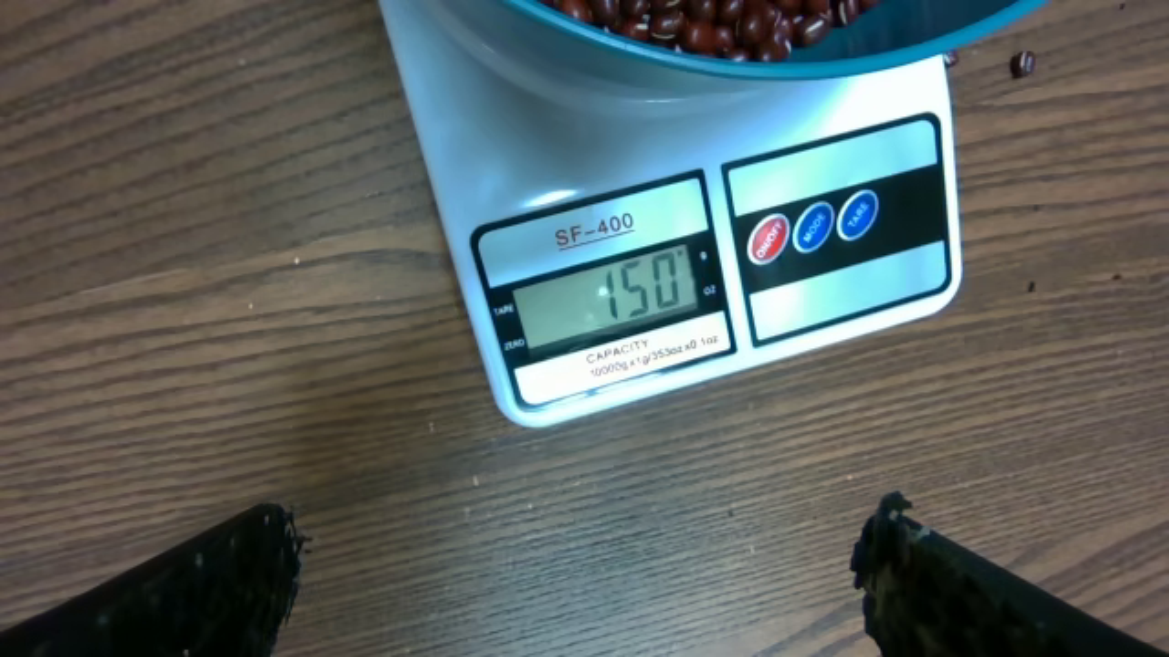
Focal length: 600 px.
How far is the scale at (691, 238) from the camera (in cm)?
17.7
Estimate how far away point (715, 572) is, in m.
0.207
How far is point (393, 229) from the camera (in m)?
0.183
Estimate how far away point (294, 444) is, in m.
0.186
